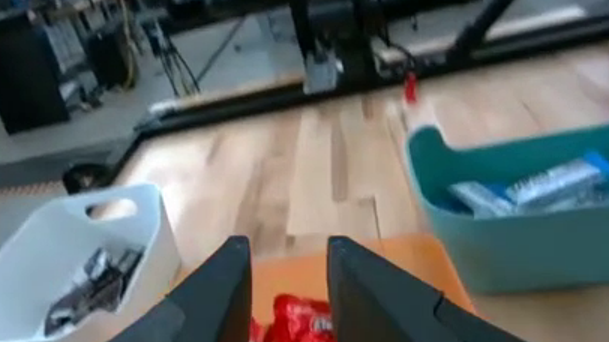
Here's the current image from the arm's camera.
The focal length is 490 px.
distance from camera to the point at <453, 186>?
42.0cm
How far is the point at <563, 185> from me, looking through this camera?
39.7cm
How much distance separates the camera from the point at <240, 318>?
8.1cm
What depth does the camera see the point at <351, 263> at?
9.1cm
